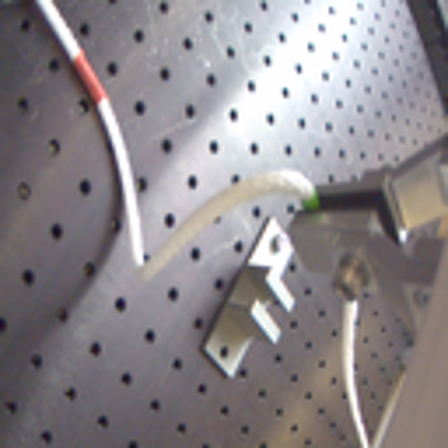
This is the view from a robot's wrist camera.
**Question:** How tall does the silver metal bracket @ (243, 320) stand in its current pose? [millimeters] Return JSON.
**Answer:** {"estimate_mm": 29}

